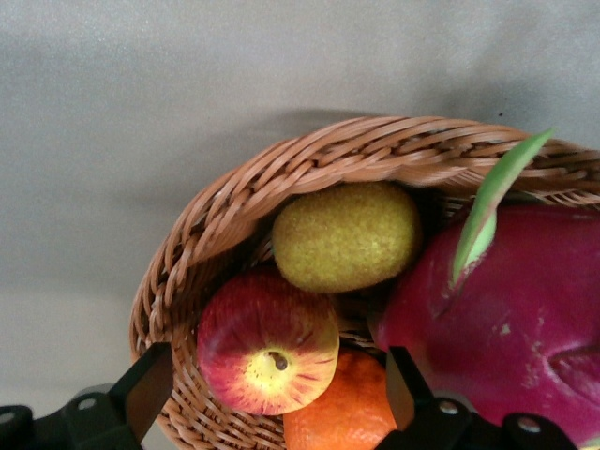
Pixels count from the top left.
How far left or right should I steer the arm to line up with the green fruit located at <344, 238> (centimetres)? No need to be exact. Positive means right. 3
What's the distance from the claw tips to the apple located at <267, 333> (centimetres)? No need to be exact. 2
